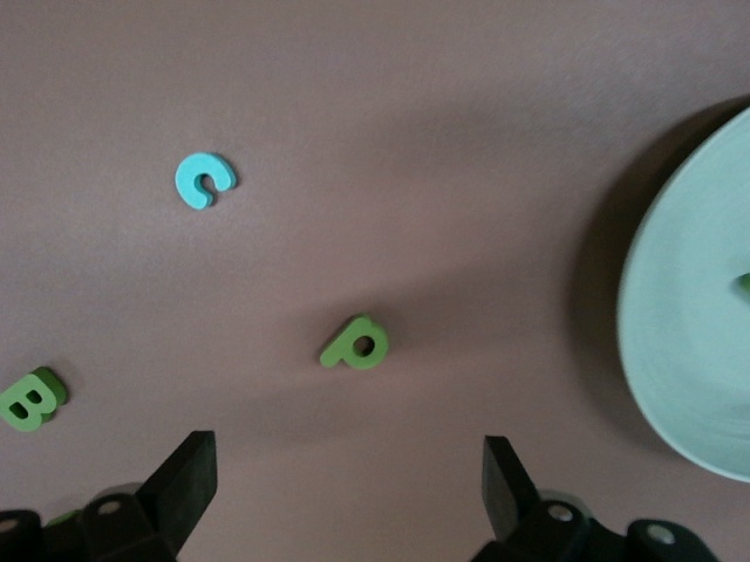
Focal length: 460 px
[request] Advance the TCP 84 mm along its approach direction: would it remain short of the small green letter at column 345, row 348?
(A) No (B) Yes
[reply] A
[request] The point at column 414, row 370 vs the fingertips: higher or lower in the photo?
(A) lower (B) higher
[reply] B
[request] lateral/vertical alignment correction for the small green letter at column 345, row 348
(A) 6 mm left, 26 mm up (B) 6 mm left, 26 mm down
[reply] A
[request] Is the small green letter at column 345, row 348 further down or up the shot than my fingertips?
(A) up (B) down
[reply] A
